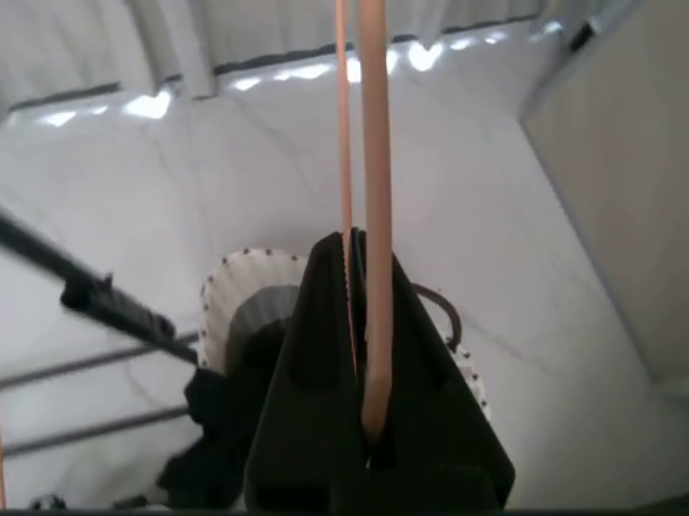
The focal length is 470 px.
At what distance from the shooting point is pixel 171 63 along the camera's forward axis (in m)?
1.167

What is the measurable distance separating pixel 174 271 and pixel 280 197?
0.328 m

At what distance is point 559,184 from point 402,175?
0.418 meters

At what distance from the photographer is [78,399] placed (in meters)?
1.002

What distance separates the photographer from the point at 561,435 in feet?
3.635

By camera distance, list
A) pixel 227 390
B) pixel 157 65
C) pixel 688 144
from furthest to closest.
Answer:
1. pixel 157 65
2. pixel 688 144
3. pixel 227 390

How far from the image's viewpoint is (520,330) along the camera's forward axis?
116.5 cm

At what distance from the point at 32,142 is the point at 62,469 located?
821mm

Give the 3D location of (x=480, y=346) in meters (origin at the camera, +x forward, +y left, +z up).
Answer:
(1.142, -0.323, -0.212)

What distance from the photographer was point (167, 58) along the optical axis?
1.140m

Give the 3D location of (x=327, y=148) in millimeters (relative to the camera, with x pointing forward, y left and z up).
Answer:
(1258, 47, 297)

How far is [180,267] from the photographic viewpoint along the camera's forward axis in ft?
3.666

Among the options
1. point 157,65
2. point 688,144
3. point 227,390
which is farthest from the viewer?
point 157,65

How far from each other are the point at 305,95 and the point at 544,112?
647 millimetres

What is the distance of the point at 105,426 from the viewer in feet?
3.257

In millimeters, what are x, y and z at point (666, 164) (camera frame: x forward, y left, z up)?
(1014, -670, 197)

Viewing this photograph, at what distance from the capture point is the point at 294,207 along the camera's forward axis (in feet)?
3.930

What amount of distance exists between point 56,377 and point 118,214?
41.6 centimetres

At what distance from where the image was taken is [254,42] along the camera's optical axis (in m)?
1.212

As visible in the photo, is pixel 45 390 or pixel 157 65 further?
pixel 157 65

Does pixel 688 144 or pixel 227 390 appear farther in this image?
pixel 688 144

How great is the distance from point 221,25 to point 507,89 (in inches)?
32.23

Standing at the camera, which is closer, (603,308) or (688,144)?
(688,144)
